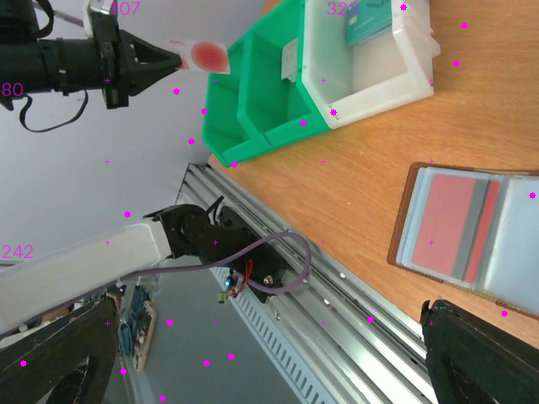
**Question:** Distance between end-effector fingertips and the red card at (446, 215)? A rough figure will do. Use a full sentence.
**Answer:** The gap between the jaw tips and the red card at (446, 215) is about 248 millimeters.

